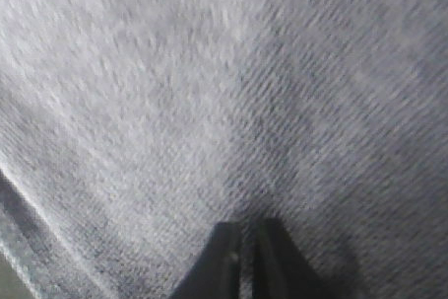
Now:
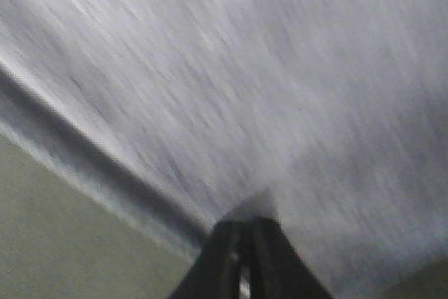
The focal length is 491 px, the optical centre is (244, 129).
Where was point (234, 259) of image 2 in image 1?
on the gripper
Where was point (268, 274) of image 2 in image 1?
on the gripper
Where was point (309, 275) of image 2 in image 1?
on the gripper
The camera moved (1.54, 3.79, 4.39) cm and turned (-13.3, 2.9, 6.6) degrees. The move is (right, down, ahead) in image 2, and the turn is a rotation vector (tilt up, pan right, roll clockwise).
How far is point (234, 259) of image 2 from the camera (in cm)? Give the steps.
Same point in image 1: it moves with the camera, so can't triangulate
Depth ≈ 9.7 cm
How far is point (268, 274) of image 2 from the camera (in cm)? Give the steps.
Same point in image 1: it moves with the camera, so can't triangulate
Depth ≈ 9.0 cm
